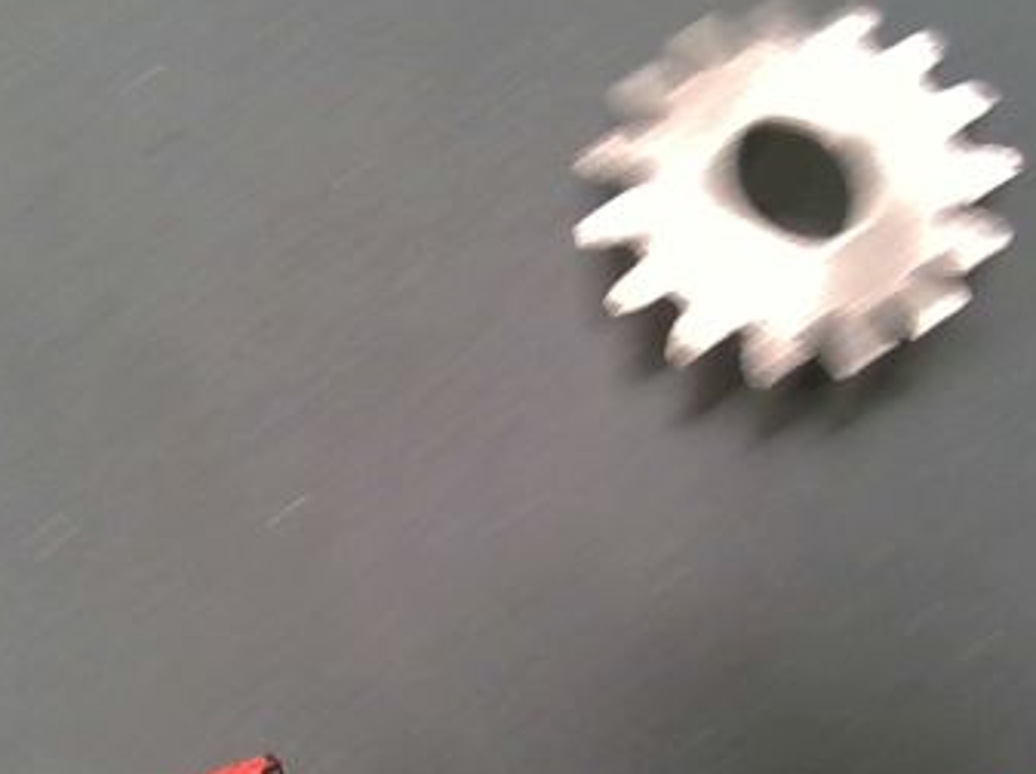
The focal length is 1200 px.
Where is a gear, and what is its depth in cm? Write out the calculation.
Pixel: (846, 284)
Edge pixels: (662, 63), (927, 328)
Size in the image = √((927 − 662)² + (328 − 63)²) = 375 px
Real size ≈ 3.9 cm
Depth = focal length × real size ÷ size in the image = 1200 × 3.9 ÷ 375 = 12.5 cm
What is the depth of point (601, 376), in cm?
14.2
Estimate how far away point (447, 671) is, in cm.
13.7
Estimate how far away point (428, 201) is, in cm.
14.8
